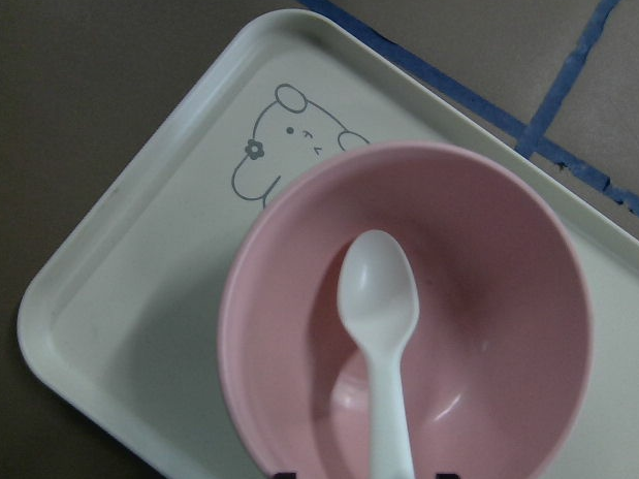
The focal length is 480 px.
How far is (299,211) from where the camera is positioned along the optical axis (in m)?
0.176

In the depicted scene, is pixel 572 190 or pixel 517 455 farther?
pixel 572 190

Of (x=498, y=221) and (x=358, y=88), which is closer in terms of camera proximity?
(x=498, y=221)

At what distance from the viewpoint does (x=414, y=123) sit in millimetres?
248

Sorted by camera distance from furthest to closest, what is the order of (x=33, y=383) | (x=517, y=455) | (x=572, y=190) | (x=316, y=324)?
(x=572, y=190)
(x=33, y=383)
(x=316, y=324)
(x=517, y=455)

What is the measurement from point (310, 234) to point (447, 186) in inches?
2.24

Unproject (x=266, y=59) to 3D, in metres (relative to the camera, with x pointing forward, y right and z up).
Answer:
(0.249, -0.027, 0.094)

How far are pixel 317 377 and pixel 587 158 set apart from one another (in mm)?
182

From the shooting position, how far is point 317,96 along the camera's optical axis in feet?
0.815

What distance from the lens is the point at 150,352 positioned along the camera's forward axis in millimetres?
228

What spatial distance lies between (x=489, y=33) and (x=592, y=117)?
0.071m

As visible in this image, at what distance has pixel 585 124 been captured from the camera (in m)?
0.254

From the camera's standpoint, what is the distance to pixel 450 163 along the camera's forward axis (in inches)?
6.94

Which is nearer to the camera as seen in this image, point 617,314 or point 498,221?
point 498,221

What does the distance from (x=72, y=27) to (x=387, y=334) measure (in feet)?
0.738

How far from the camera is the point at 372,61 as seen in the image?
0.244m

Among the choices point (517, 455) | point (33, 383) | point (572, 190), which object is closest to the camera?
point (517, 455)

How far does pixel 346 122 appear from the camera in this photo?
247mm

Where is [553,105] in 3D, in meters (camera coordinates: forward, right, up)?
(0.254, 0.126, 0.072)

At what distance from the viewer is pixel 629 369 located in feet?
0.775

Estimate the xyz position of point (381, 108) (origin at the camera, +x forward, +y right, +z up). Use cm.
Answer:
(24.9, 3.2, 6.8)

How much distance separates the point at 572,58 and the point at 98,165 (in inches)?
10.11

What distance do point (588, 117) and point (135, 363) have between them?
26.5 cm
